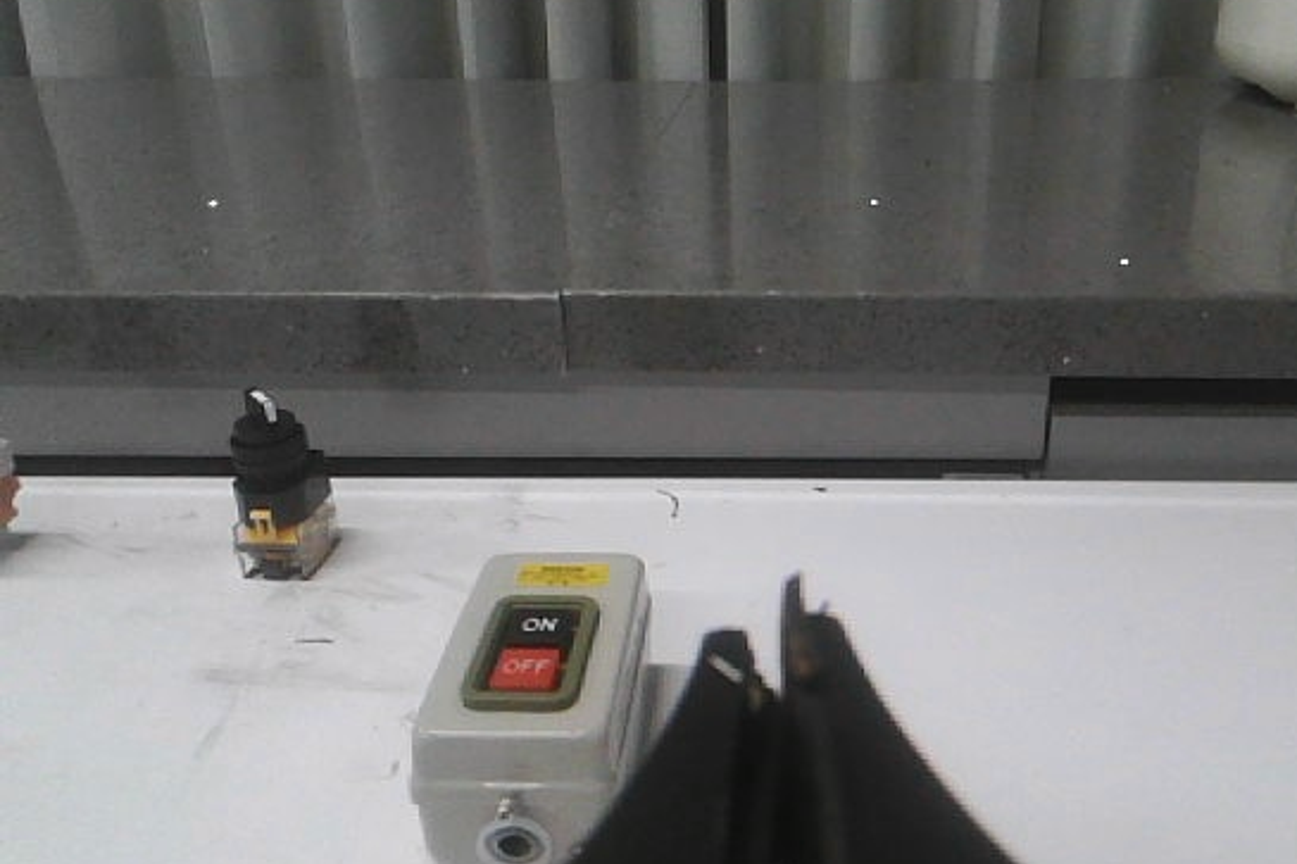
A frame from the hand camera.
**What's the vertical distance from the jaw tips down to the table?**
18.6 cm

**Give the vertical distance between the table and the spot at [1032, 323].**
8.3 cm

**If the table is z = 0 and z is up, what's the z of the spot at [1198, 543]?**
0.0 cm

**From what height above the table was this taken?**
26.2 cm

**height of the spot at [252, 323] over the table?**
8.1 cm

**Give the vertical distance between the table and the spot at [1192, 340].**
7.5 cm

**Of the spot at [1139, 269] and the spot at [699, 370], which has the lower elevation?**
the spot at [699, 370]

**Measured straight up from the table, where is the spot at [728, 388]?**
4.3 cm

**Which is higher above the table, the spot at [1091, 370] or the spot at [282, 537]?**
the spot at [1091, 370]

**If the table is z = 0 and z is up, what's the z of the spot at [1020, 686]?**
0.0 cm

